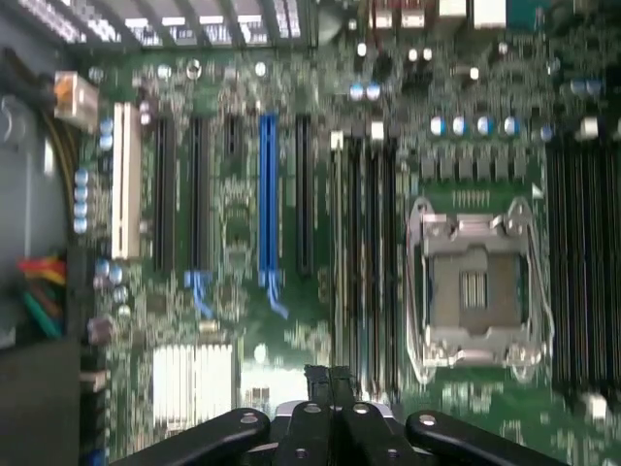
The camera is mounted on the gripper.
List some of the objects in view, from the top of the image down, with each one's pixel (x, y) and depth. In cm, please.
- black memory slot: [233, 126]; 22.1 cm
- white plastic connector: [376, 127]; 20.4 cm
- white plastic connector: [336, 137]; 21.3 cm
- colored wire bundle: [63, 144]; 21.8 cm
- white expansion slot: [127, 145]; 21.2 cm
- black memory slot: [354, 146]; 21.4 cm
- black memory slot: [374, 154]; 21.8 cm
- blue expansion slot: [269, 160]; 21.9 cm
- black expansion slot: [164, 179]; 22.2 cm
- black memory slot: [305, 182]; 22.1 cm
- black expansion slot: [584, 190]; 21.5 cm
- green motherboard: [263, 216]; 21.4 cm
- black memory slot: [389, 237]; 21.8 cm
- black expansion slot: [199, 258]; 22.0 cm
- silver CPU socket: [476, 295]; 21.4 cm
- colored wire bundle: [39, 296]; 18.7 cm

